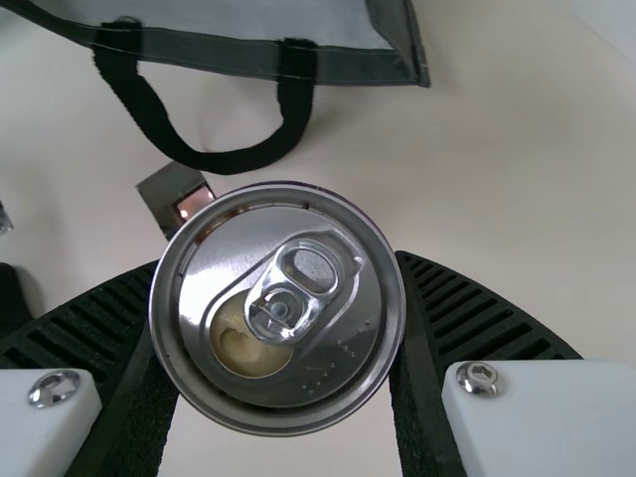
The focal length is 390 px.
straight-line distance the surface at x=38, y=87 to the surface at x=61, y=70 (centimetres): 3.0
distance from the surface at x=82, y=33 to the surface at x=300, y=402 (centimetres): 28.9
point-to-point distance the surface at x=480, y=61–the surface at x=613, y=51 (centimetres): 11.7
